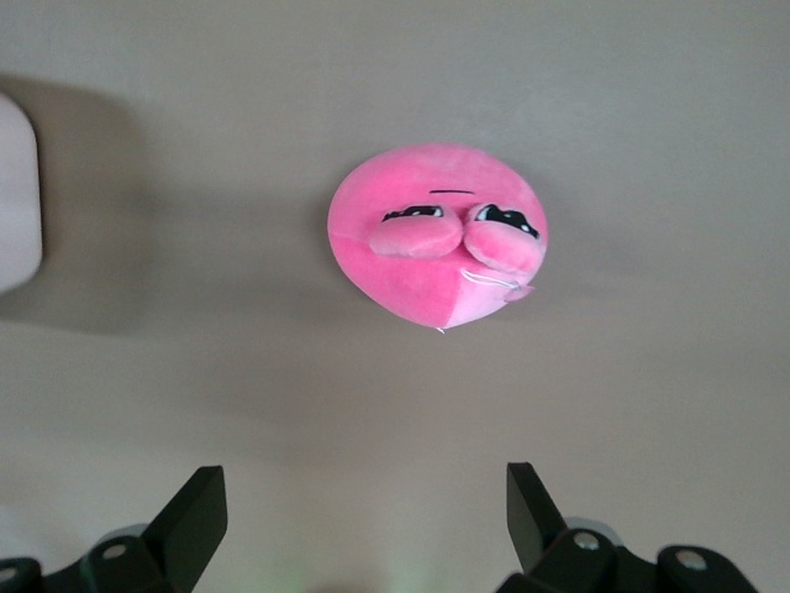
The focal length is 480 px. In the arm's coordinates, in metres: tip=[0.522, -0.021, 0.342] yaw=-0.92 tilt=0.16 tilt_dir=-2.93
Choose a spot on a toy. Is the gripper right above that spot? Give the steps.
Toy: at (435, 234)
Going straight down, the gripper lands at: (400, 300)
Error right in the image ~ 0.025 m
Error up in the image ~ 0.061 m
Image right, in the arm's axes = (cos(yaw), sin(yaw)) = (cos(-0.92), sin(-0.92)) = (0.606, -0.796)
Image up, in the arm's axes = (-sin(yaw), cos(yaw)) = (0.796, 0.606)
Move = error right * image right + error up * image up = 0.025 * (0.606, -0.796) + 0.061 * (0.796, 0.606) = (0.064, 0.017) m
Target = tip + move = (0.522, -0.021) + (0.064, 0.017) = (0.586, -0.004) m
Distance to move = sqrt(0.064**2 + 0.017**2) = 0.066 m
Lined up (within 0.02 m)? 0.066 >= 0.02, so no
